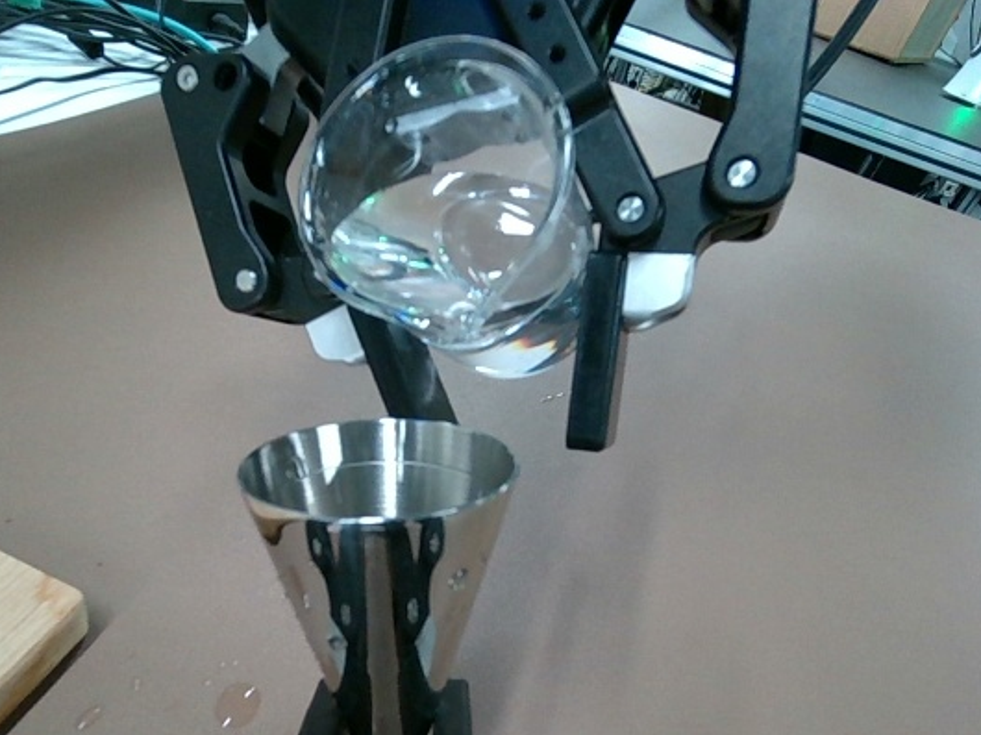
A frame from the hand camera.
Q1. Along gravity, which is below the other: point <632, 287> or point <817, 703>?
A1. point <817, 703>

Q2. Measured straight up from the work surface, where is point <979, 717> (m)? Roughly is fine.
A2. 0.00

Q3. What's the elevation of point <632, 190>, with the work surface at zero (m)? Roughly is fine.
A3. 0.17

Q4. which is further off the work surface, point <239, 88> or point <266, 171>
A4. point <239, 88>

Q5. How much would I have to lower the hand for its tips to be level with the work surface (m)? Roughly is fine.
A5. 0.06

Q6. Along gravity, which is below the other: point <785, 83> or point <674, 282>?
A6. point <674, 282>

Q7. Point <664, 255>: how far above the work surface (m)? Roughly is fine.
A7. 0.16

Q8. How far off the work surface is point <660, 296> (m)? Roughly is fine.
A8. 0.15

